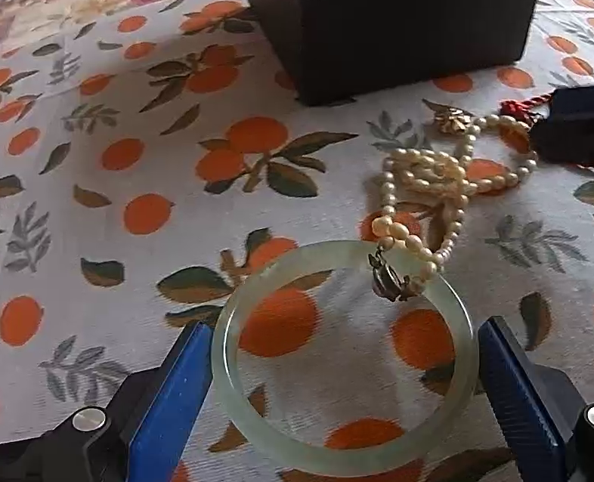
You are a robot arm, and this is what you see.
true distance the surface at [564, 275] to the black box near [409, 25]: 12.4 centimetres
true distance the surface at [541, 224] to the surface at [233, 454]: 13.5 centimetres
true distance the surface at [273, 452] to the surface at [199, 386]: 2.6 centimetres
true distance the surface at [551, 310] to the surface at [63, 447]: 14.4 centimetres
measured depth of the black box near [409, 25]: 18.5 centimetres
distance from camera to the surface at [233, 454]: 12.2 centimetres
